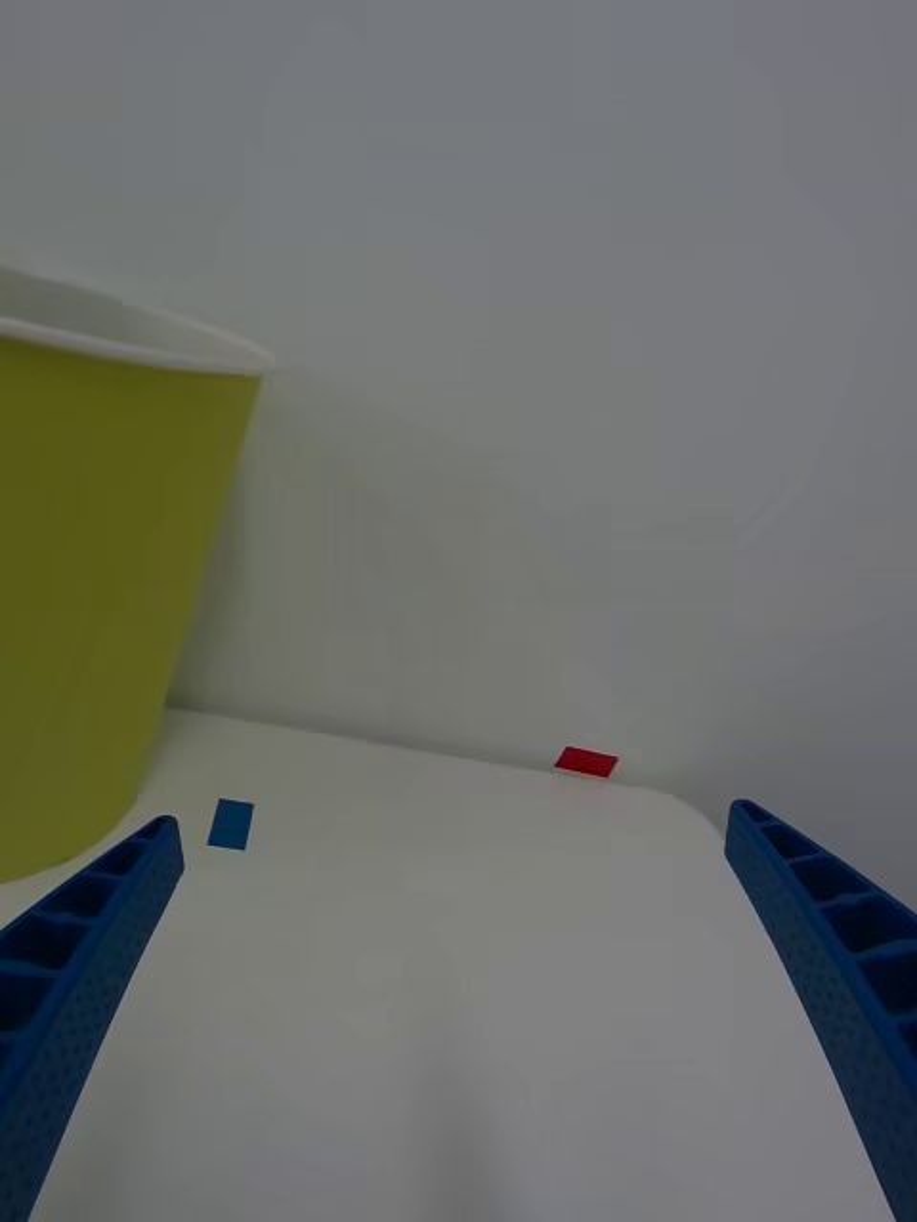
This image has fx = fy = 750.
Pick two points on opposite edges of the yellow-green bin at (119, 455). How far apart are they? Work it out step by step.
Actual span ≈ 24.5 cm
Edges: (135, 308), (135, 797)
Span in the image = 797 − 308 = 489 px
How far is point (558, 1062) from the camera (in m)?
0.32
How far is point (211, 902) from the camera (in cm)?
33.8
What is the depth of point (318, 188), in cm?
36.9
